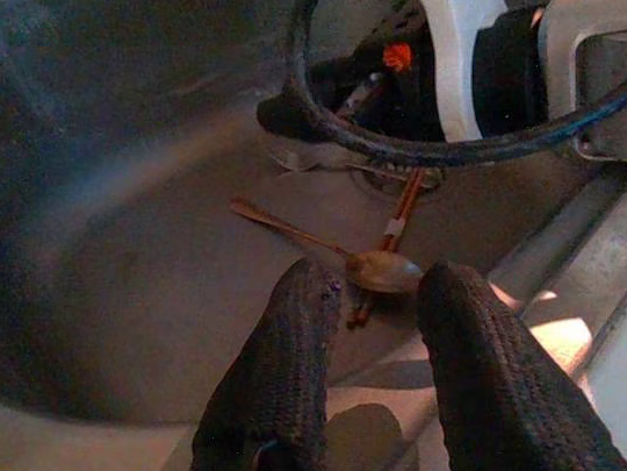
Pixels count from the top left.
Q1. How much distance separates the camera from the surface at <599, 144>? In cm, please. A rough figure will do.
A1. 15cm, roughly.

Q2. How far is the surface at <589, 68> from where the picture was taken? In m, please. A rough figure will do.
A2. Around 0.14m.

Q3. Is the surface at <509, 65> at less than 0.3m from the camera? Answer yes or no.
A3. Yes.

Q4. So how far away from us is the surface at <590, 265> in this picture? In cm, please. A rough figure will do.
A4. It's roughly 13cm from the lens.

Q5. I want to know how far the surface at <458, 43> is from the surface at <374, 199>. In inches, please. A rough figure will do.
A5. 11in

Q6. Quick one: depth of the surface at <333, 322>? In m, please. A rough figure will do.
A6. It's about 0.09m away.

